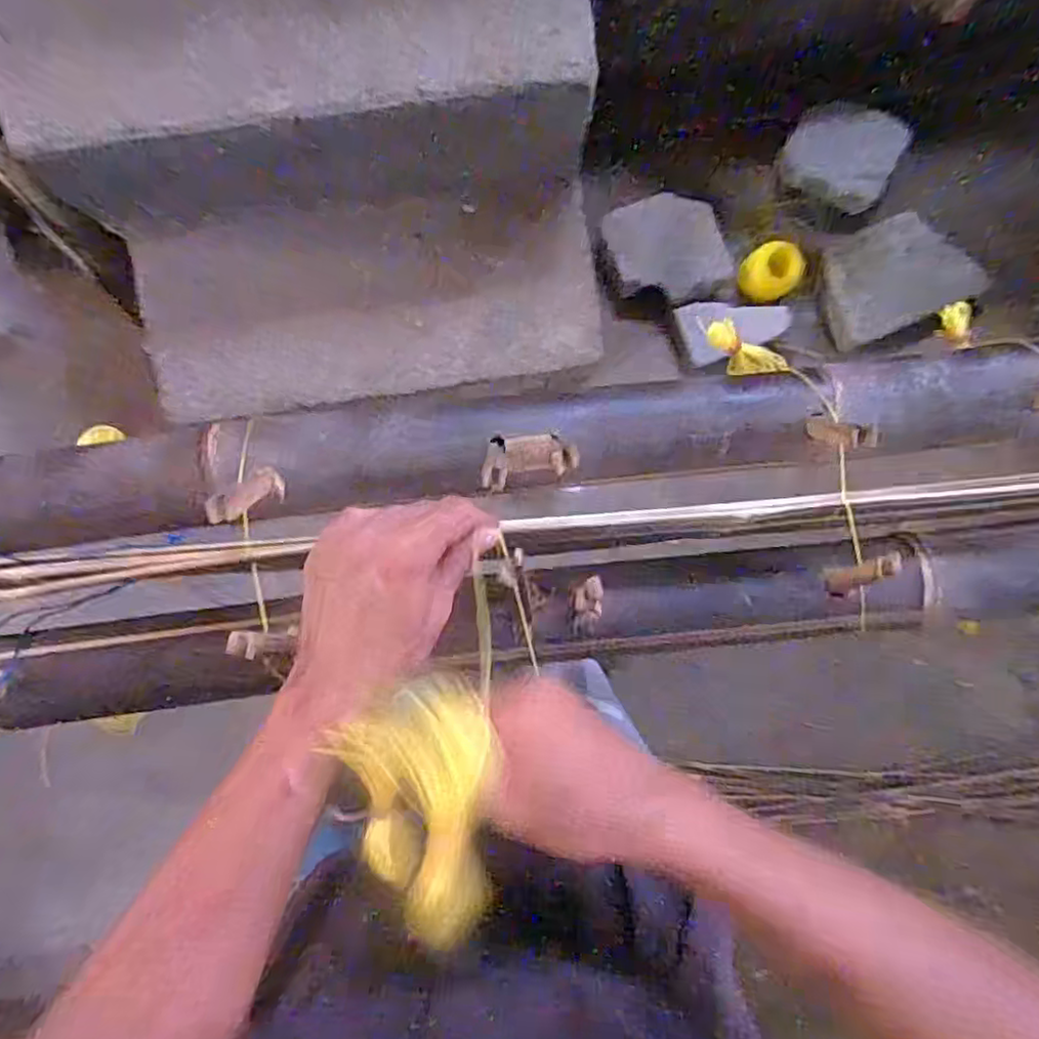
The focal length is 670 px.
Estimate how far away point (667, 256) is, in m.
1.251
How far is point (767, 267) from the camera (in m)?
1.234
